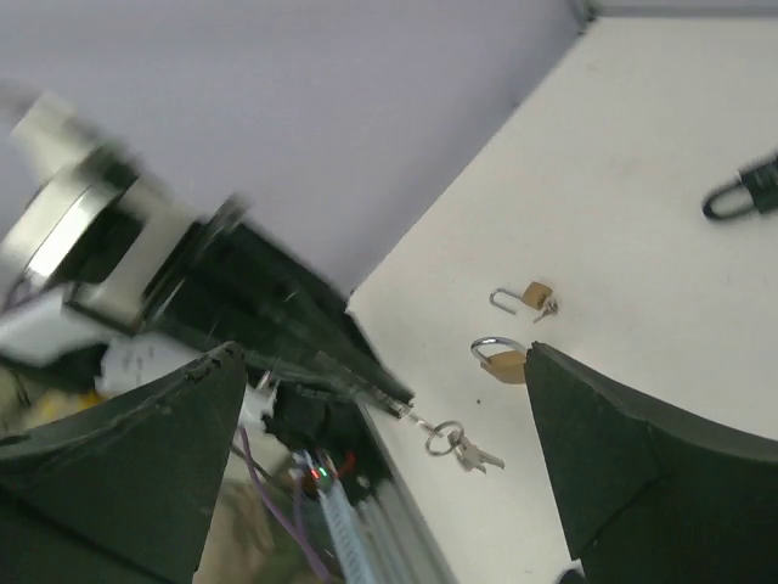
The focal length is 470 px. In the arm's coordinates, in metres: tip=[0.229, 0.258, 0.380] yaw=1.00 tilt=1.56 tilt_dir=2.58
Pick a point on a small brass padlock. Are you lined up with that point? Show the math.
Small brass padlock: at (503, 365)
Spot straight below the gripper: (690, 543)
Error right in the image ≈ -0.109 m
Error up in the image ≈ 0.179 m
Image right, in the arm's axes = (cos(yaw), sin(yaw)) = (cos(1.00), sin(1.00)) = (0.540, 0.841)
Image up, in the arm's axes = (-sin(yaw), cos(yaw)) = (-0.841, 0.540)
Move = error right × image right + error up × image up = -0.109 × (0.540, 0.841) + 0.179 × (-0.841, 0.540) = (-0.209, 0.005) m
Goal = tip + move = (0.229, 0.258) + (-0.209, 0.005) = (0.020, 0.263) m
Distance to move = √((-0.209)² + 0.005²) = 0.209 m
Lined up (within 0.02 m)? 0.209 ≥ 0.02, so no
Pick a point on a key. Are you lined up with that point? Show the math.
Key: at (471, 456)
Spot straight below the gripper: (690, 543)
Error right in the image ≈ -0.186 m
Error up in the image ≈ 0.111 m
Image right, in the arm's axes = (cos(yaw), sin(yaw)) = (cos(1.00), sin(1.00)) = (0.540, 0.841)
Image up, in the arm's axes = (-sin(yaw), cos(yaw)) = (-0.841, 0.540)
Move = error right × image right + error up × image up = -0.186 × (0.540, 0.841) + 0.111 × (-0.841, 0.540) = (-0.194, -0.096) m
Goal = tip + move = (0.229, 0.258) + (-0.194, -0.096) = (0.035, 0.162) m
Distance to move = √((-0.194)² + (-0.096)²) = 0.216 m
Lined up (within 0.02 m)? 0.216 ≥ 0.02, so no
